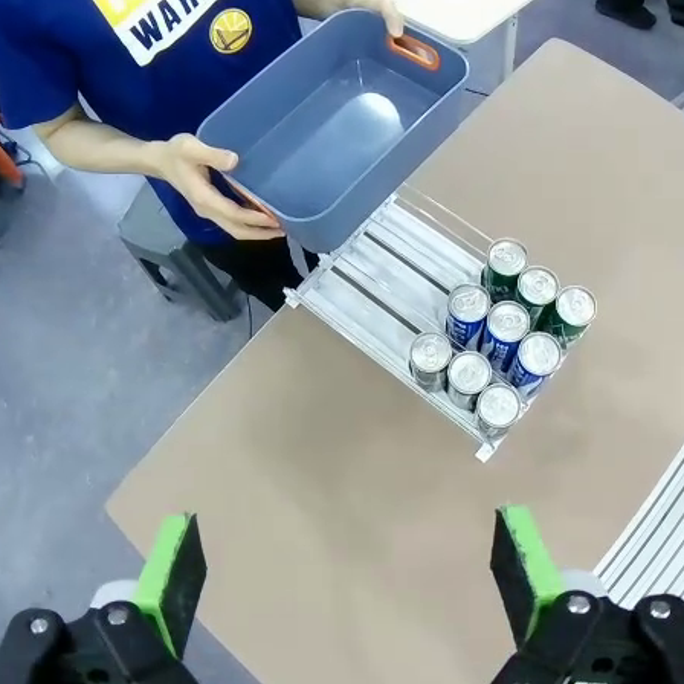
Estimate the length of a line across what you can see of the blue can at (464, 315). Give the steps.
Actual span ≈ 4.4 cm
Opposite edges: (448, 313), (484, 319)
Span in the image = √((484 − 448)² + (319 − 313)²) = 36 px
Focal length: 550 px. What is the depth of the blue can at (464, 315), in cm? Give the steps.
Depth = focal length × actual span ÷ span in the image = 550 × 4.4 ÷ 36 = 67.2 cm
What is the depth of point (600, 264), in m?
0.773
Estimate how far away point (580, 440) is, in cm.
70.8
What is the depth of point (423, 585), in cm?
68.7
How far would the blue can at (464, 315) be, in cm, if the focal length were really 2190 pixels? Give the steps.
Depth = focal length × actual span ÷ span in the image = 2190 × 4.4 ÷ 36 = 267.7 cm
